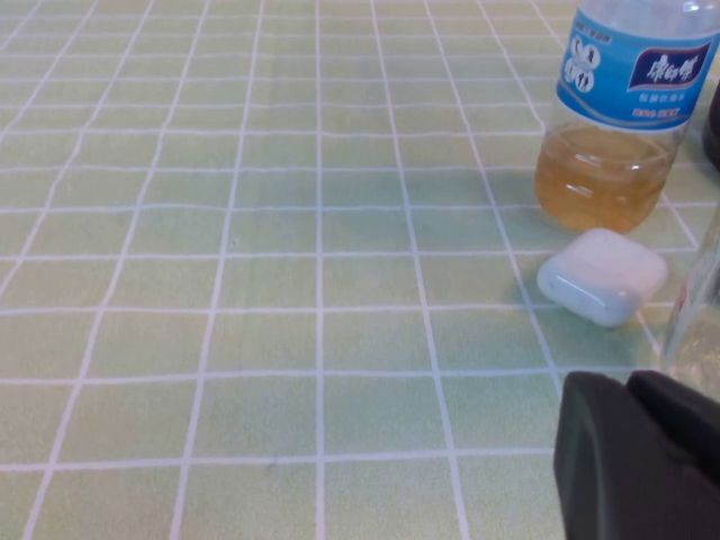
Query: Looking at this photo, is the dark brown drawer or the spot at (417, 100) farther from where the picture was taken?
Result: I'd need a view that shows the dark brown drawer, and this one doesn't.
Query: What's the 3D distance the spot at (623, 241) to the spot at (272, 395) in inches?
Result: Approximately 7.0 inches.
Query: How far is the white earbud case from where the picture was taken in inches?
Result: 11.8 inches from the camera.
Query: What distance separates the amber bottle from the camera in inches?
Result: About 12.2 inches.
